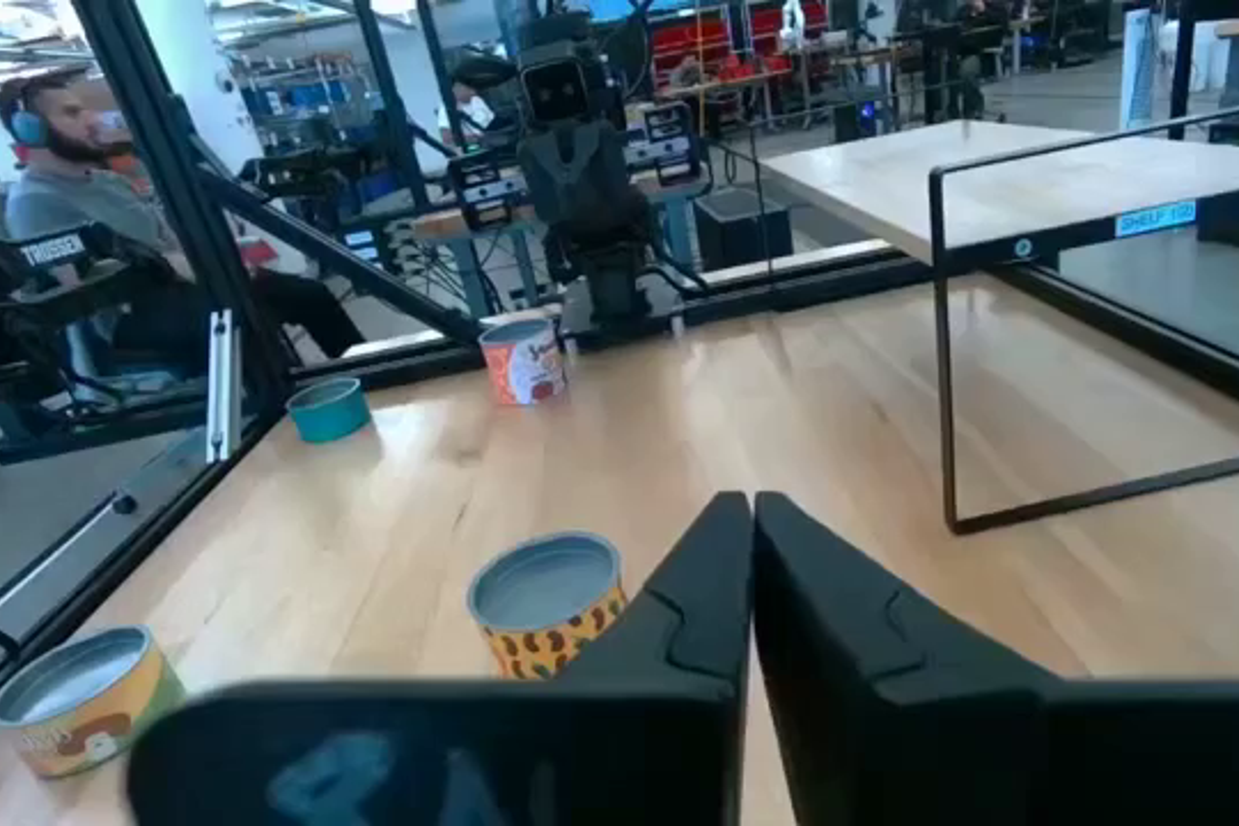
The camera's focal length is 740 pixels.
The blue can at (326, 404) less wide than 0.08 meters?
Yep.
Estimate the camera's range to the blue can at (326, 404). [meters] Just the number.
0.638
